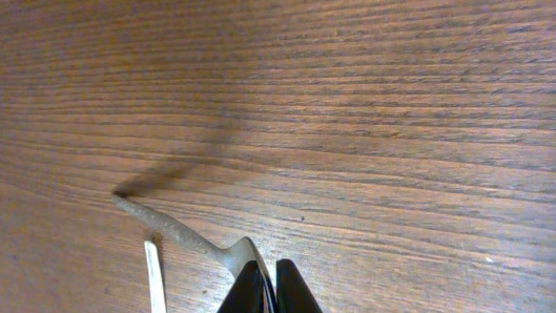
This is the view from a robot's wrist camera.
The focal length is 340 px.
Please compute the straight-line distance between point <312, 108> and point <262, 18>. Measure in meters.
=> About 0.035 m.
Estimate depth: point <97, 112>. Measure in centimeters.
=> Somewhere near 16.2 cm.
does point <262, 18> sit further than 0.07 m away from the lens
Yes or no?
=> Yes
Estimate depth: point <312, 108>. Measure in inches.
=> Maybe 4.7 in.
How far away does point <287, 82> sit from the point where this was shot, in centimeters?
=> Estimated at 12.0 cm.
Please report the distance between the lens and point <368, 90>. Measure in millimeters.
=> I'd estimate 110 mm.
